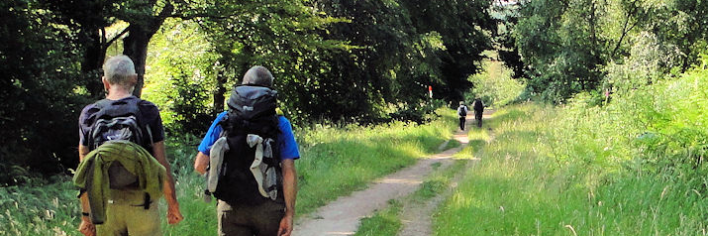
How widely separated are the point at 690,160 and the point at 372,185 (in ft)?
21.1

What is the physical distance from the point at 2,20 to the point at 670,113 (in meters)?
10.7

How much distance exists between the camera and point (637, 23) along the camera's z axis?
23.7m

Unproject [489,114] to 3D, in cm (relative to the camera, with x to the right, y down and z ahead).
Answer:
(941, -24, 5039)

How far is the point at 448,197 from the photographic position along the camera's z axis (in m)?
11.2

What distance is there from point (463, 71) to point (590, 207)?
1281 inches

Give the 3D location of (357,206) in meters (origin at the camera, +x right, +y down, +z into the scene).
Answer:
(0.09, 1.33, 11.14)

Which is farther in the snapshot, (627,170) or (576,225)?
(627,170)

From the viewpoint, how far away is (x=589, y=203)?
7.47 m

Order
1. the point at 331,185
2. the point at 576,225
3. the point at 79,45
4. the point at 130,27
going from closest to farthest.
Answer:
the point at 576,225, the point at 331,185, the point at 79,45, the point at 130,27

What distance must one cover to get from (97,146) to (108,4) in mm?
11437

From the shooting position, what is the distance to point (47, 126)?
45.4 feet

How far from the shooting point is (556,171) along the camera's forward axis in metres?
10.3

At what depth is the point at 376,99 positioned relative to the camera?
85.6 ft

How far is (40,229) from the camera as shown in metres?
7.23

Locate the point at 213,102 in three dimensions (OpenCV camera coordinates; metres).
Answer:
(-4.00, -0.43, 22.55)

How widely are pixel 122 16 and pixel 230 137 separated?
11.8 metres

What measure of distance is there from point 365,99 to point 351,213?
15.0 m

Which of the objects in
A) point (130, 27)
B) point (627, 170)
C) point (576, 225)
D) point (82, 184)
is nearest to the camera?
point (82, 184)

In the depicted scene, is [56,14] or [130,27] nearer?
[56,14]

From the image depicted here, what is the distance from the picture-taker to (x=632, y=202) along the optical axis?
7.27 meters

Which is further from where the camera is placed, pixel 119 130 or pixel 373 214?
pixel 373 214

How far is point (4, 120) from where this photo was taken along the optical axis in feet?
43.6
